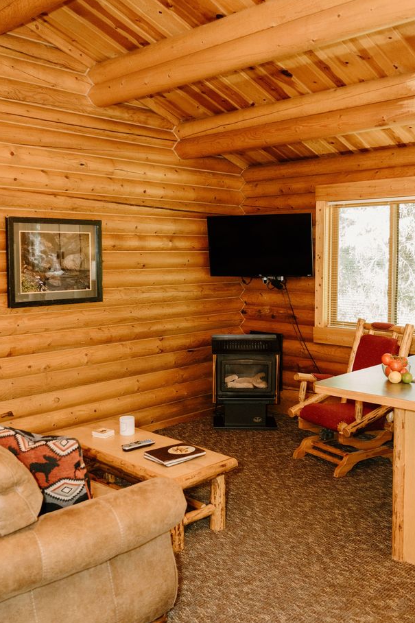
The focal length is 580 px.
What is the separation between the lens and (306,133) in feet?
15.3

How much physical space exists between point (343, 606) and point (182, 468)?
3.39ft

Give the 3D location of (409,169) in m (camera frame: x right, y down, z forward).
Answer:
(1.75, -1.23, 4.97)

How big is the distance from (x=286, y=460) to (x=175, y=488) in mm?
2299

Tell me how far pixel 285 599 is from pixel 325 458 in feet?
5.75

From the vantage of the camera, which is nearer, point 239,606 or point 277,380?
point 239,606

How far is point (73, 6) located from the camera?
411 centimetres

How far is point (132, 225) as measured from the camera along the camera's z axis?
204 inches

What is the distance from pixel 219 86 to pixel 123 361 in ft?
8.18

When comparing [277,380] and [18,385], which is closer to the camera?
[18,385]

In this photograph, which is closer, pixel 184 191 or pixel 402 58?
pixel 402 58

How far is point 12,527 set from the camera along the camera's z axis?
2.03 metres

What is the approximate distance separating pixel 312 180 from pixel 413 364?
2.48m

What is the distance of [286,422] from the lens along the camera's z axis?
5.73m

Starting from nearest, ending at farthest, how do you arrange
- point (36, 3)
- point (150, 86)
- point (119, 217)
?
1. point (36, 3)
2. point (150, 86)
3. point (119, 217)

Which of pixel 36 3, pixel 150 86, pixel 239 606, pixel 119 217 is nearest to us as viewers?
pixel 239 606

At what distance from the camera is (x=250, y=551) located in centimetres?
326

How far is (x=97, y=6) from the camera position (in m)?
4.07

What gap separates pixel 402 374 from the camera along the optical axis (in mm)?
3292

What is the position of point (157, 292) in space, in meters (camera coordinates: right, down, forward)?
(-0.47, -0.18, 5.47)

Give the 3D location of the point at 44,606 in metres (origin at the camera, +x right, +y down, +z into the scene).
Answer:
(-0.58, 1.06, 2.11)

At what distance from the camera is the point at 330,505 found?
3816 mm

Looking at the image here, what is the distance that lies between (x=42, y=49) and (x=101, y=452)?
10.2 feet
